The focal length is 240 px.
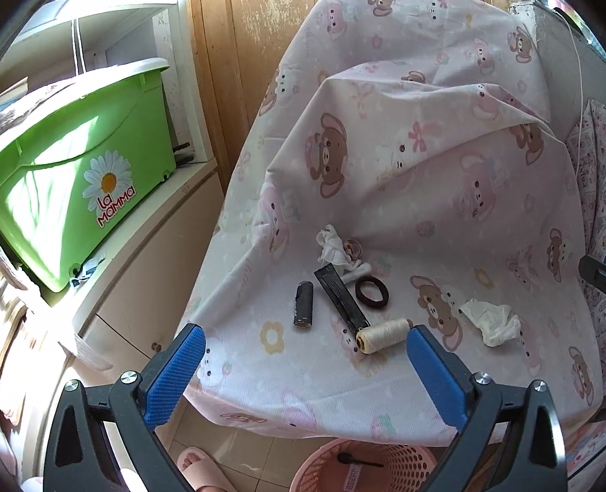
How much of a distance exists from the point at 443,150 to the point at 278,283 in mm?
223

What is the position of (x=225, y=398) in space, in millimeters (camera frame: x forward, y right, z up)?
(176, -69, -135)

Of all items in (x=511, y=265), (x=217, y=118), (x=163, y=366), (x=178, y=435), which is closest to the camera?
(x=163, y=366)

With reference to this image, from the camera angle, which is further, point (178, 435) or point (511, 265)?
point (178, 435)

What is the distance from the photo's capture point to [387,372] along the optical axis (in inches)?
7.22

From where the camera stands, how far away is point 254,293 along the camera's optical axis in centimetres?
25.0

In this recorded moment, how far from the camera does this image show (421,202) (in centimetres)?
24.3

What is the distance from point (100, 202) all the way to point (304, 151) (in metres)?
0.35

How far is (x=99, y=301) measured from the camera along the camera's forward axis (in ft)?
0.89

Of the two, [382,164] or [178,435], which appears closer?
[382,164]

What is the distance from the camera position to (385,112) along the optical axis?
0.687 feet

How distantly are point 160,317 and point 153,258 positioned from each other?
0.12 metres

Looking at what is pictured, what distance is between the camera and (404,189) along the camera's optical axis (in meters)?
0.25

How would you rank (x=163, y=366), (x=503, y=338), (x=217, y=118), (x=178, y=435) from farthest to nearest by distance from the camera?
(x=217, y=118) > (x=178, y=435) > (x=503, y=338) > (x=163, y=366)

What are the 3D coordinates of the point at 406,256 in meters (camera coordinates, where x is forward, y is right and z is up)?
(0.280, 0.128, -0.012)

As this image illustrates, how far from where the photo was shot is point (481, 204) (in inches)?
8.49

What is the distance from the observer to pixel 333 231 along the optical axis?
11.01 inches

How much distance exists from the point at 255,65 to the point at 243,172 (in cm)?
40.3

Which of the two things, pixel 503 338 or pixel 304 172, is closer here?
pixel 503 338

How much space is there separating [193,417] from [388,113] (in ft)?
2.46

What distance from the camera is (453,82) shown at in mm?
248

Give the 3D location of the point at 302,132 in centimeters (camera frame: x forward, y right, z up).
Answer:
(25.1, -0.1, 12.7)

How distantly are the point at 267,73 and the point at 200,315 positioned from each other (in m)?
0.59
